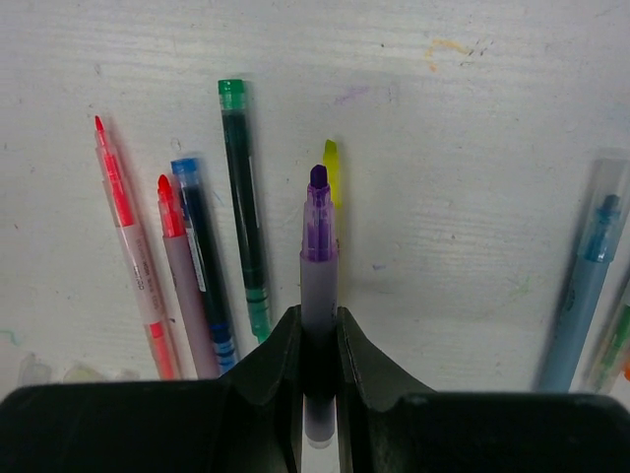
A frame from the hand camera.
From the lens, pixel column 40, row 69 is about 153 mm away.
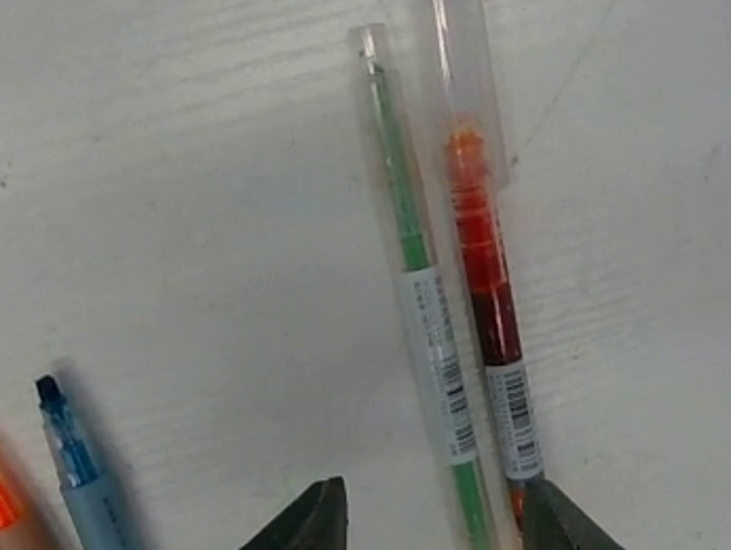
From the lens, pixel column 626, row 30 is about 188 mm away.
